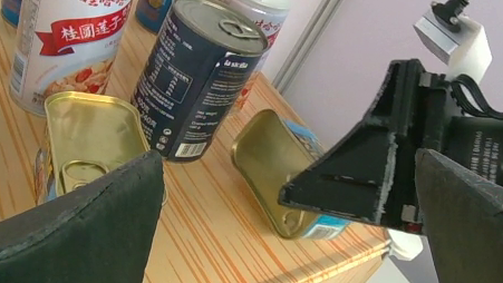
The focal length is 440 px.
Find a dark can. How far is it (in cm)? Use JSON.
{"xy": [208, 50], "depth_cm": 28.4}
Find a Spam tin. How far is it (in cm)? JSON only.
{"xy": [272, 148], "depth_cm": 32.3}
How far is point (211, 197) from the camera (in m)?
0.32
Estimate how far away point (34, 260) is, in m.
0.08
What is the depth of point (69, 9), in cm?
26.9
